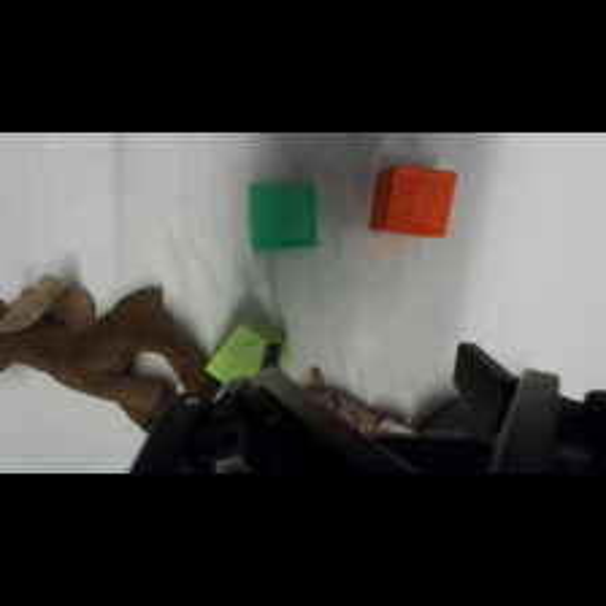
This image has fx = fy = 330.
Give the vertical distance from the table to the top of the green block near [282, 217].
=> approx. 5.2 cm
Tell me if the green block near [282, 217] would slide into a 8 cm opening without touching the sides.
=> yes
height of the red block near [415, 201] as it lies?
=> approx. 5.5 cm
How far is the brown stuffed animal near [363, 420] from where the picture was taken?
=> approx. 36.2 cm
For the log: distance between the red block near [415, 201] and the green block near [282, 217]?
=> approx. 11.3 cm
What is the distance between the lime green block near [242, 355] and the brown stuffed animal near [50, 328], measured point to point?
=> approx. 17.3 cm
